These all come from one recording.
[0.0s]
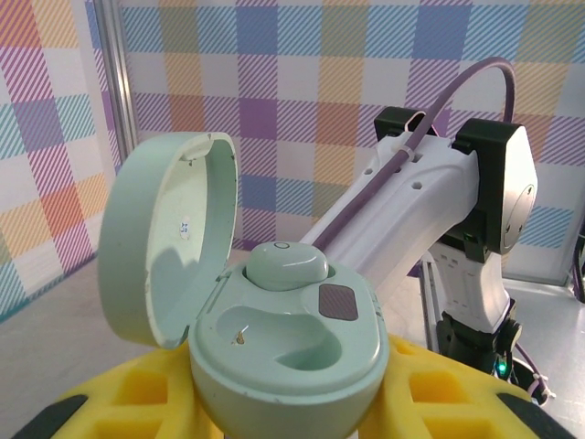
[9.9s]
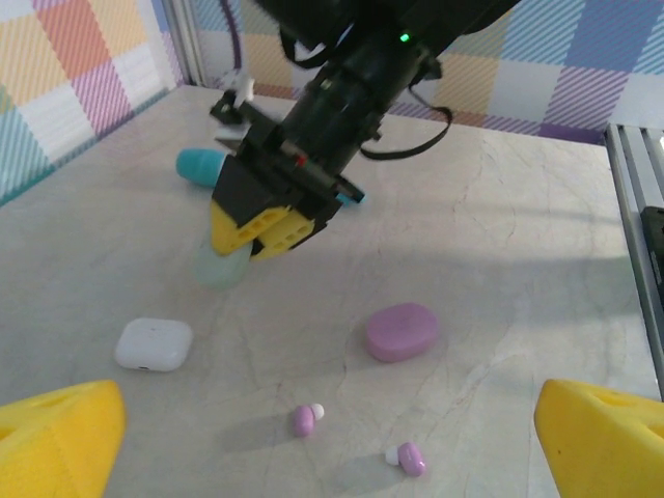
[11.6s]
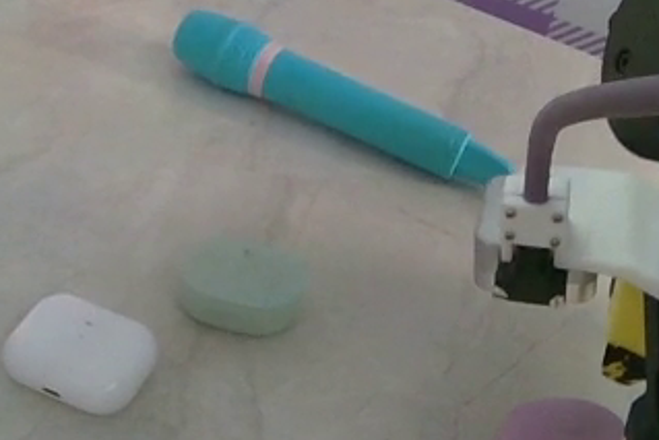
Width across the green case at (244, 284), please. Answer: 5.7 cm
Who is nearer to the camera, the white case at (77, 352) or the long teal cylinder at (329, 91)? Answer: the white case
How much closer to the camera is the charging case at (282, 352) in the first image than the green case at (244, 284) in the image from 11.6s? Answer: 30.6 cm
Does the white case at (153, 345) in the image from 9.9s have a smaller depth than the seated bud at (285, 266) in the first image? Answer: no
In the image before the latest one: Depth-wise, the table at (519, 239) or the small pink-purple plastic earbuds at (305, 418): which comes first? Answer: the small pink-purple plastic earbuds
